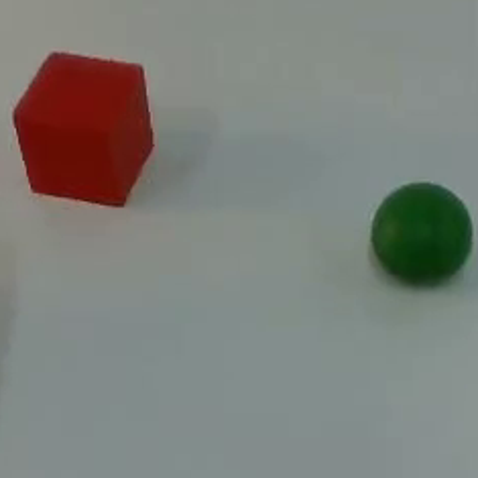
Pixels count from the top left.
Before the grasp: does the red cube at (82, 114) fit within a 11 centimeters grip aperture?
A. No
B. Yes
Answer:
B.
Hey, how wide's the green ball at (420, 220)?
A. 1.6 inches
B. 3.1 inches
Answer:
A.
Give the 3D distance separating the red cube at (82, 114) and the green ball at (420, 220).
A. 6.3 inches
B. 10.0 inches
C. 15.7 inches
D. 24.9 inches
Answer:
A.
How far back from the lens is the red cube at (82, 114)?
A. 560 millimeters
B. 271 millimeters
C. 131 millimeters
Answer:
A.
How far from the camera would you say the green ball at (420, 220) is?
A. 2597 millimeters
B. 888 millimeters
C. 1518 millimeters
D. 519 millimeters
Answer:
D.
